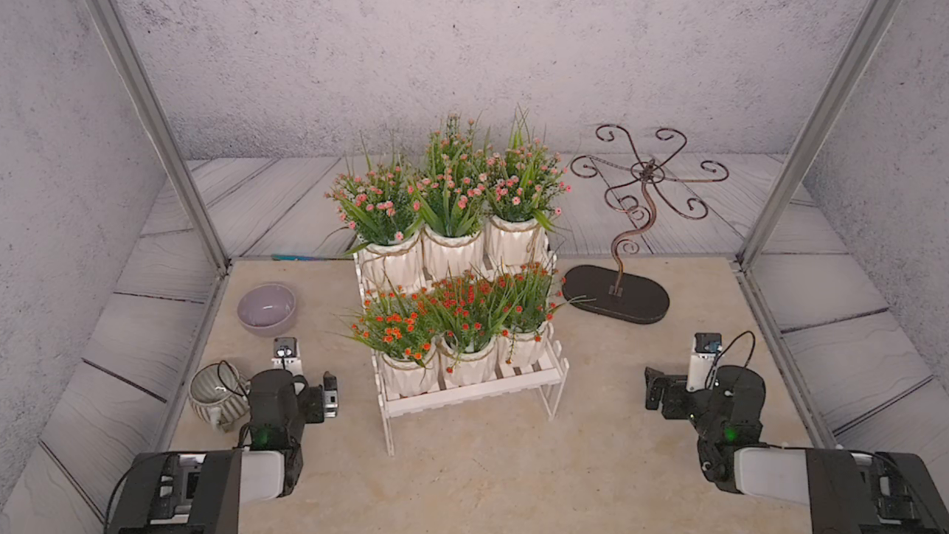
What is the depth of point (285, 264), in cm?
124.7
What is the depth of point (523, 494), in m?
0.897
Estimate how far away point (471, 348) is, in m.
0.842
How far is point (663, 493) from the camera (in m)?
0.894
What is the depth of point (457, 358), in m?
0.820
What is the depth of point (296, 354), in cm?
85.1
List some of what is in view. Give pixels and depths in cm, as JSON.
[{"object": "orange flower potted plant", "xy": [400, 325], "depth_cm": 75.8}, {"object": "white wooden slatted rack", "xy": [544, 379], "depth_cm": 88.0}, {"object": "red flower plant near stand", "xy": [464, 313], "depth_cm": 76.6}, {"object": "red flower potted plant", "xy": [523, 335], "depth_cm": 83.2}, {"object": "purple ceramic bowl", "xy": [266, 310], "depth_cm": 111.6}, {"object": "bronze wire scroll stand", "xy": [602, 292], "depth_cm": 114.1}]
